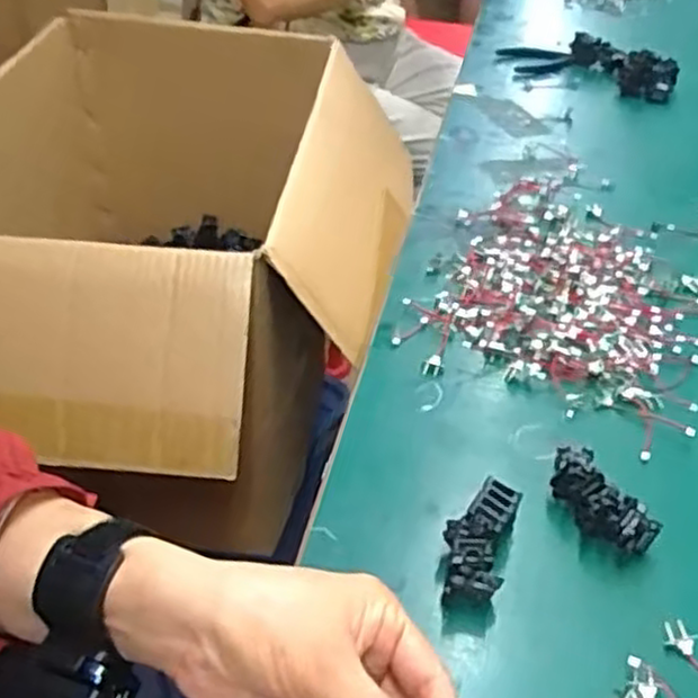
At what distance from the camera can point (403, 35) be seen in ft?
4.466

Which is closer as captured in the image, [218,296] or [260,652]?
[260,652]

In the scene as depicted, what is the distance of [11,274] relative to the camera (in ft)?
1.985

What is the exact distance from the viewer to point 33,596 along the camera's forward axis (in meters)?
0.336

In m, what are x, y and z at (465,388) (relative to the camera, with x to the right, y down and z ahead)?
(0.077, 0.027, 0.531)

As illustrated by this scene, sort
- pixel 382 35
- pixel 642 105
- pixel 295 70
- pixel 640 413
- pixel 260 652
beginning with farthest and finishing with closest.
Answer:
pixel 382 35 > pixel 295 70 > pixel 642 105 > pixel 640 413 > pixel 260 652

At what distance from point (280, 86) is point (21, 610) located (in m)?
0.812

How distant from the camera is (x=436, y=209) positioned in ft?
2.285

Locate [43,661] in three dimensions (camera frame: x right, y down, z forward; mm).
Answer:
(-127, 130, 333)

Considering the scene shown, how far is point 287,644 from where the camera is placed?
294 mm

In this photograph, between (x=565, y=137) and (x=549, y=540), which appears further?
(x=565, y=137)

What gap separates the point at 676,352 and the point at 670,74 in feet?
1.521

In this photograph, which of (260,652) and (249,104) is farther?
(249,104)

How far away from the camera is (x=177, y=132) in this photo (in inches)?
42.83

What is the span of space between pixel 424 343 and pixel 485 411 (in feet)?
0.234

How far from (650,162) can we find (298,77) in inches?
18.26

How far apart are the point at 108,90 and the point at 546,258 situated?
71.7cm

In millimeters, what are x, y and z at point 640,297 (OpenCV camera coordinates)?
(214, -38, 589)

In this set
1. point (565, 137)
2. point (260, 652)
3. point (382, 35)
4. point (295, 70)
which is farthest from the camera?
point (382, 35)

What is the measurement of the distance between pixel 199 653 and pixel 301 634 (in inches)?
1.68

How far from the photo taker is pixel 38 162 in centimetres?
111.7

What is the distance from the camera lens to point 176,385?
60.6cm

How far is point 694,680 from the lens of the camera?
1.229ft
